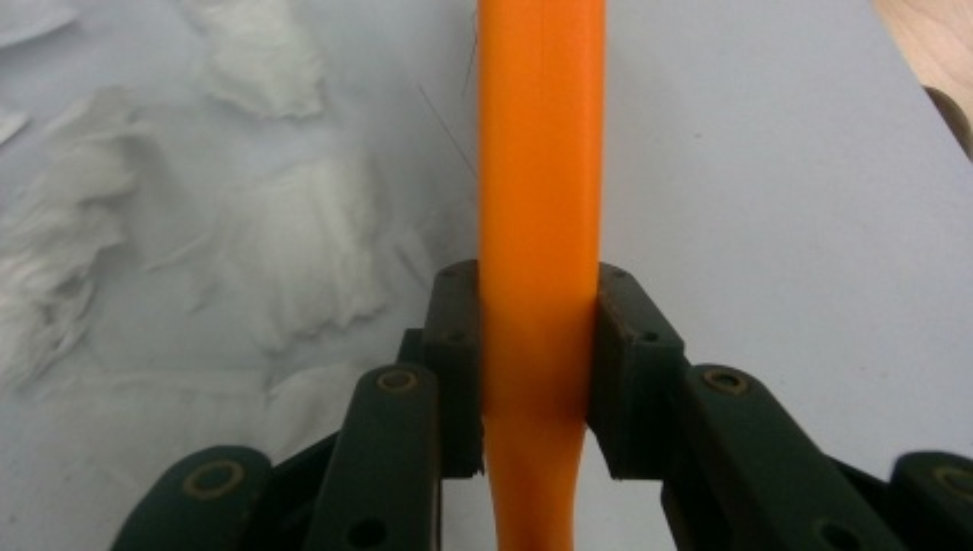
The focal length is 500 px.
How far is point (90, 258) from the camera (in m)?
0.13
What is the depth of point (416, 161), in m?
0.16
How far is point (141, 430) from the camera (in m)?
0.14
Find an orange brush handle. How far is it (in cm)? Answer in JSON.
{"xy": [540, 173], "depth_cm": 8.5}
